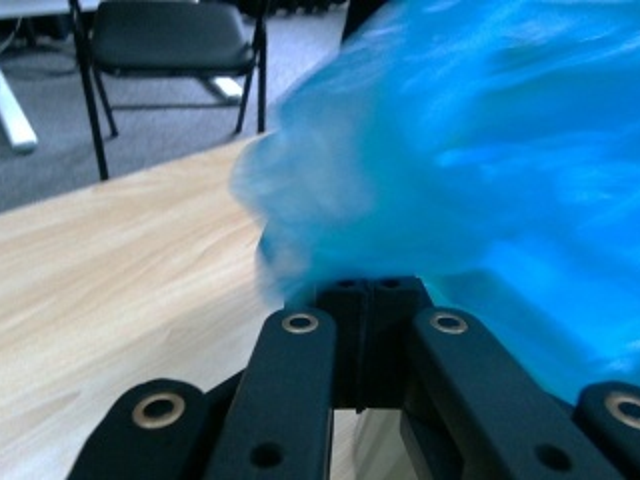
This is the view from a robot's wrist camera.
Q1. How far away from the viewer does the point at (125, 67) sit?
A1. It's about 95.7 centimeters away.

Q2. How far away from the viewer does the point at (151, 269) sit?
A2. It's about 36.2 centimeters away.

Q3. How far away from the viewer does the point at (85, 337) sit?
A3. It's about 31.0 centimeters away.

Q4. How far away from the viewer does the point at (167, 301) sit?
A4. It's about 34.3 centimeters away.

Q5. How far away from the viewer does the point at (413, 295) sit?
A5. It's about 8.4 centimeters away.

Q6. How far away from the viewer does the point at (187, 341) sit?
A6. It's about 32.2 centimeters away.

